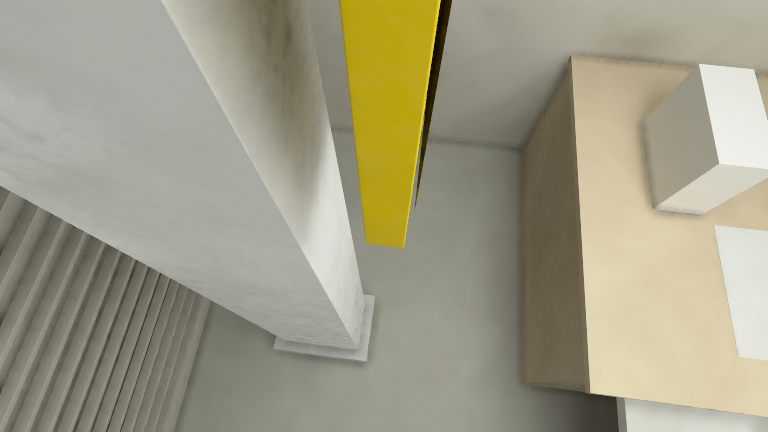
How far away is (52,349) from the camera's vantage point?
51.23 inches

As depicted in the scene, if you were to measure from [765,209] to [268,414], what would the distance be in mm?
2496

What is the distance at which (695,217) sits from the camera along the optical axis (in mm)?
1747

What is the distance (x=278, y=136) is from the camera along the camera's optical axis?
1.606 ft

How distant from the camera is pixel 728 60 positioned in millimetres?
1995

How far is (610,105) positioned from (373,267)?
1505 millimetres

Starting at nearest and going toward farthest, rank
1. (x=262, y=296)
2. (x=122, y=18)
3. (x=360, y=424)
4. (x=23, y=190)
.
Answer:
(x=122, y=18) < (x=23, y=190) < (x=262, y=296) < (x=360, y=424)

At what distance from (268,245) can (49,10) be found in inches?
17.69

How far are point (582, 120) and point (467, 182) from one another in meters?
0.939

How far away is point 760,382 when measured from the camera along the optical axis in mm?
1501

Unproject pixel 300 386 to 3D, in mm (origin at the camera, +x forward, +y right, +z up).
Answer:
(2288, -452, -923)

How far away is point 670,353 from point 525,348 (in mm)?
842

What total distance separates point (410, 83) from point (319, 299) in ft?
2.839

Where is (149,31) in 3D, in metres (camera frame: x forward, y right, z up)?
(0.272, -0.151, 0.119)

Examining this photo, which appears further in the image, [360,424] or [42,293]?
[360,424]

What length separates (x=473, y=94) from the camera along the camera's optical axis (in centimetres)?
243.9

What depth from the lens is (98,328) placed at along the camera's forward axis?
4.967 ft

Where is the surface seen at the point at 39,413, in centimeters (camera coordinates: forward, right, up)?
(131.9, -107.6, -61.7)

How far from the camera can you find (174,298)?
1.952m

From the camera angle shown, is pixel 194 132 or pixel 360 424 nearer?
pixel 194 132

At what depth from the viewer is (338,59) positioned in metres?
2.317

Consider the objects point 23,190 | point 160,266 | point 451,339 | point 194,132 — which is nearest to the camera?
point 194,132

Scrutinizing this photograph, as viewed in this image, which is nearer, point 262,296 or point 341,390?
point 262,296
